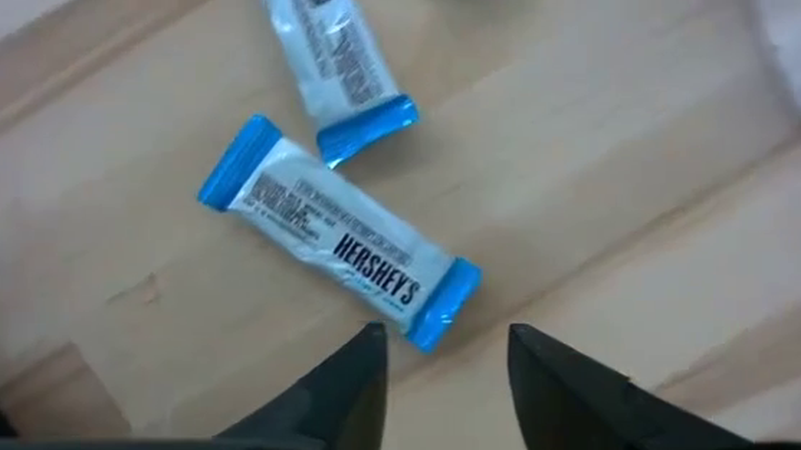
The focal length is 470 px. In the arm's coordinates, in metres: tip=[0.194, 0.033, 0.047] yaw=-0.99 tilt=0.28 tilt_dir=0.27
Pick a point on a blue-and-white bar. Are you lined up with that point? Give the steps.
Blue-and-white bar: at (340, 245)
Where the gripper would land: (425, 307)
Gap right in the picture ≈ -0.028 m
Gap up in the picture ≈ 0.021 m
Picture right, in the arm's axes = (cos(yaw), sin(yaw)) = (cos(-0.99), sin(-0.99)) = (0.549, -0.836)
Picture up, in the arm's axes = (-sin(yaw), cos(yaw)) = (0.836, 0.549)
Move = gap right · picture right + gap up · picture up = -0.028 · (0.549, -0.836) + 0.021 · (0.836, 0.549) = (0.002, 0.035) m
Target = tip + move = (0.194, 0.033) + (0.002, 0.035) = (0.196, 0.068) m
Distance to move = √(0.002² + 0.035²) = 0.035 m
Lined up (within 0.02 m)? 0.035 ≥ 0.02, so no
